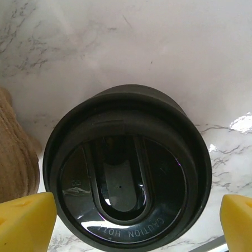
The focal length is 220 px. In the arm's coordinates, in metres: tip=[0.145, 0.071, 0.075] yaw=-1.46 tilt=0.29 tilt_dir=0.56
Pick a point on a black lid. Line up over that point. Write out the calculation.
Black lid: pixel (126, 168)
Where the gripper would land: (140, 190)
Gap right in the image ~ -0.007 m
Gap up in the image ~ 0.012 m
Image right, in the arm's axes = (cos(yaw), sin(yaw)) = (cos(-1.46), sin(-1.46)) = (0.111, -0.994)
Image up, in the arm's axes = (-sin(yaw), cos(yaw)) = (0.994, 0.111)
Move = gap right * image right + gap up * image up = -0.007 * (0.111, -0.994) + 0.012 * (0.994, 0.111) = (0.011, 0.008) m
New position = tip + move = (0.145, 0.071) + (0.011, 0.008) = (0.156, 0.079) m
Length of the move = sqrt(0.011**2 + 0.008**2) = 0.014 m
Lined up to begin with (within 0.02 m)? 0.014 < 0.02, so yes
